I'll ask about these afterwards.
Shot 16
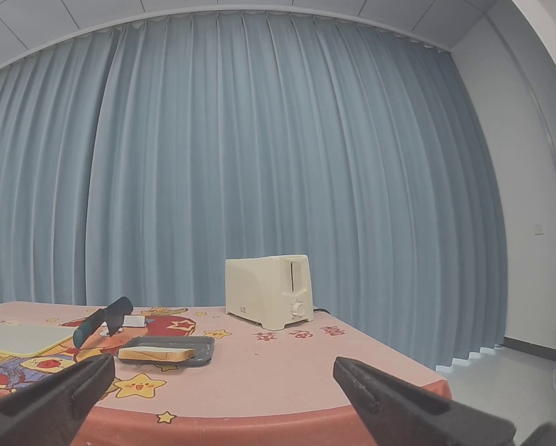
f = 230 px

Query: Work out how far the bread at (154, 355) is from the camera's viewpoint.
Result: Approximately 25.3 centimeters.
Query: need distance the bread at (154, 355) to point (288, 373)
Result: Approximately 18.3 centimeters.
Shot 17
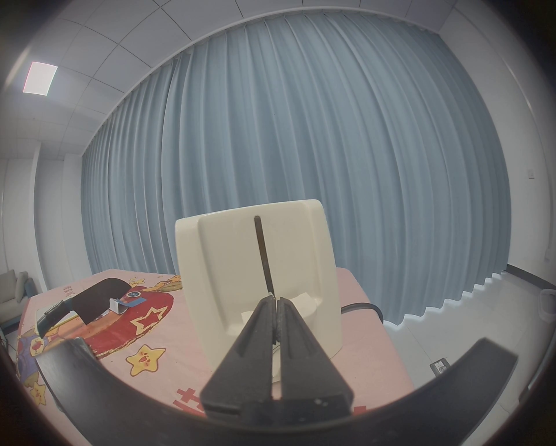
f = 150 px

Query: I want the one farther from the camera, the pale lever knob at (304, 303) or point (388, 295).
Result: Point (388, 295).
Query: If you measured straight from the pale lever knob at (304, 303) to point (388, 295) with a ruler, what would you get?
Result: Approximately 103.6 centimeters.
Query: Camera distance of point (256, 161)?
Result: Approximately 83.9 centimeters.
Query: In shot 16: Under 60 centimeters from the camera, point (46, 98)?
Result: No.
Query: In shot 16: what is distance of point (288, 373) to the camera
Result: Approximately 28.4 centimeters.
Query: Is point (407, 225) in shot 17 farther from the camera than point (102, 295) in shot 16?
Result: No.
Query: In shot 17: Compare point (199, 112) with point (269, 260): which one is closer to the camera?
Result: Point (269, 260).
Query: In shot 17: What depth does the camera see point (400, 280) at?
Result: Approximately 74.4 centimeters.
